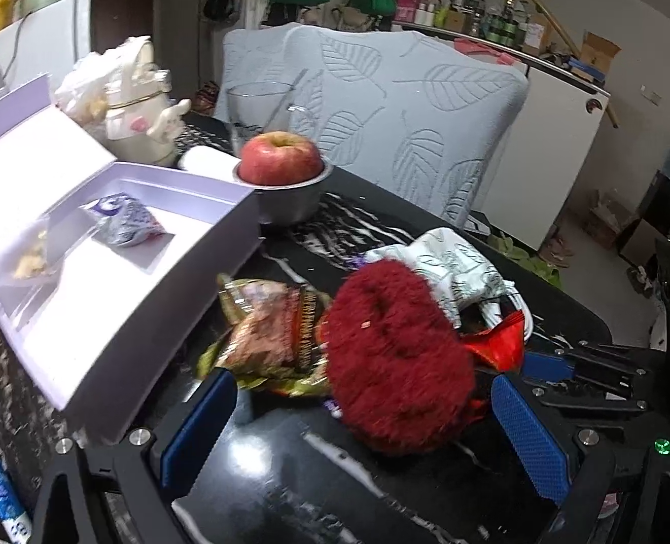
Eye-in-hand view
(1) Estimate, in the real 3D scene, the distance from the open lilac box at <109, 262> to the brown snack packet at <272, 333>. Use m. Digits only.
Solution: 0.210
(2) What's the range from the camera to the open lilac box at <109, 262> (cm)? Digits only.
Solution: 25.1
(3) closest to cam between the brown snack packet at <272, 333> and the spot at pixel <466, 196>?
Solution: brown snack packet at <272, 333>
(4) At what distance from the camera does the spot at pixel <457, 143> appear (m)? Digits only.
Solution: 0.408
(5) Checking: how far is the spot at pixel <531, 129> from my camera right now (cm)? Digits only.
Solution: 113.4
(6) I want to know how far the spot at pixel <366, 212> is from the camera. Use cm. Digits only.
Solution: 33.6
